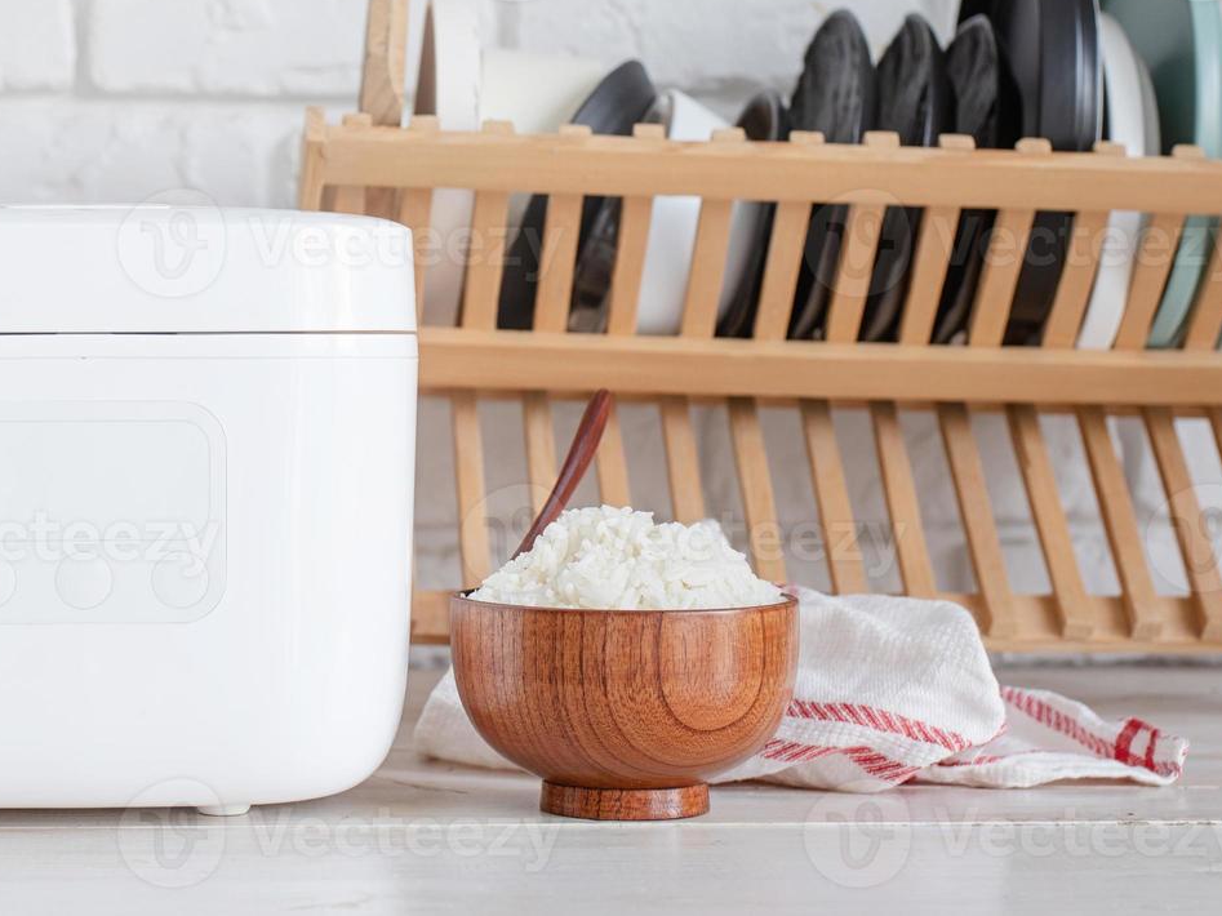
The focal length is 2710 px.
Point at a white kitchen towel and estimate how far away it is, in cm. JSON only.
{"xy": [900, 711], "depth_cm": 110.4}
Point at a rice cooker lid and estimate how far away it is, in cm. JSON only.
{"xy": [83, 271], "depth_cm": 101.8}
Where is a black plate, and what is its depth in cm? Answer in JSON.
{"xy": [1040, 65], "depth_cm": 123.7}
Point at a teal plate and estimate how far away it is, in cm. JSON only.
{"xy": [1178, 75], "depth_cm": 130.5}
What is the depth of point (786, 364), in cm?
126.6
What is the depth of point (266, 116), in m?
1.46
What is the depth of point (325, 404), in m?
1.03
